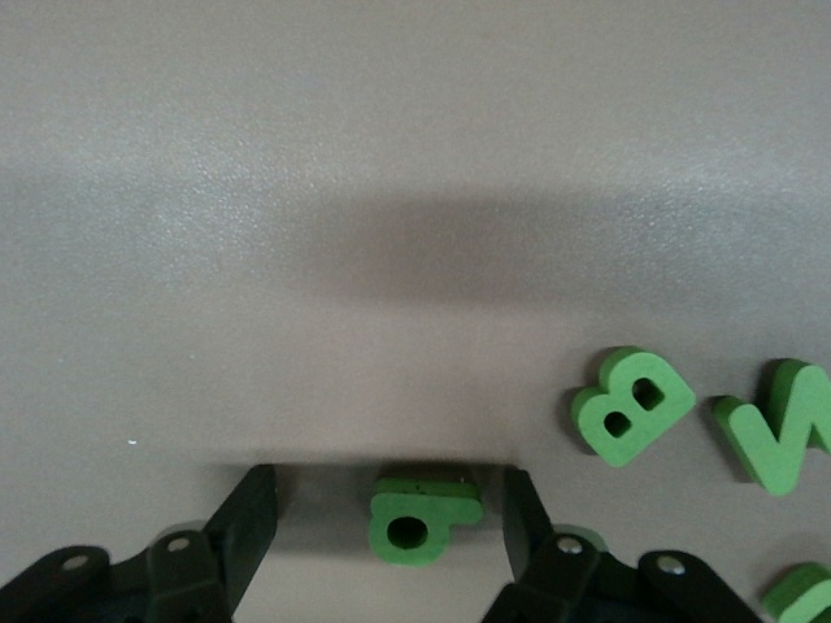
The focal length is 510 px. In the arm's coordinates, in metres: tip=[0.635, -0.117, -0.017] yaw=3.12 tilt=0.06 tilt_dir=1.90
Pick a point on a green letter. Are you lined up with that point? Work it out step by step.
Green letter: at (422, 521)
Going straight down, the gripper lands at: (388, 507)
Error right in the image ≈ 0.011 m
Error up in the image ≈ 0.003 m
Image right, in the arm's axes = (cos(yaw), sin(yaw)) = (cos(3.12), sin(3.12)) = (-1.000, 0.022)
Image up, in the arm's axes = (-sin(yaw), cos(yaw)) = (-0.022, -1.000)
Move = error right * image right + error up * image up = 0.011 * (-1.000, 0.022) + 0.003 * (-0.022, -1.000) = (-0.011, -0.003) m
New position = tip + move = (0.635, -0.117) + (-0.011, -0.003) = (0.624, -0.120) m
Distance to move = sqrt((-0.011)^2 + (-0.003)^2) = 0.011 m
Lined up (within 0.02 m)? 0.011 < 0.02, so yes
